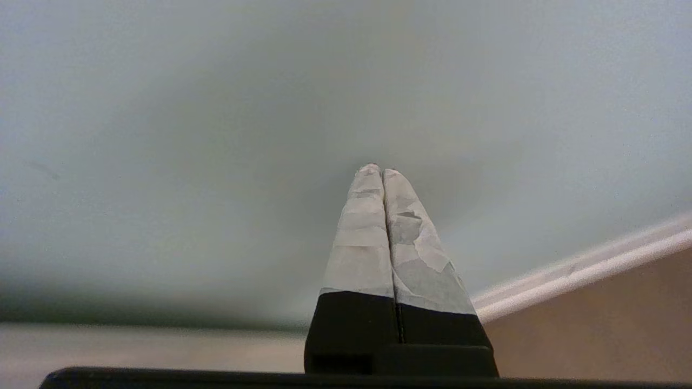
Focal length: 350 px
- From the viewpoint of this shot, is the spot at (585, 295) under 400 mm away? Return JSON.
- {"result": false}
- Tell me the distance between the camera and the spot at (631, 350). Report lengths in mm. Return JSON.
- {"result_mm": 768}
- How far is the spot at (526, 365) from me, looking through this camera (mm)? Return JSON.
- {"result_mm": 796}
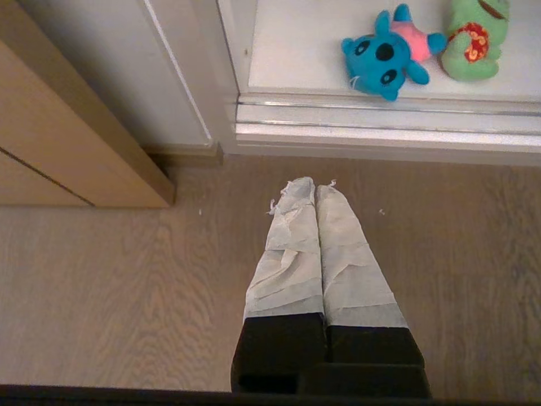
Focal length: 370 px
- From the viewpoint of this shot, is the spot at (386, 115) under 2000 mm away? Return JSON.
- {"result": true}
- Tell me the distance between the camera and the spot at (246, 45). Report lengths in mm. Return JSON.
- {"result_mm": 721}
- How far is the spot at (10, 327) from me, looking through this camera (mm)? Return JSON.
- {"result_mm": 696}
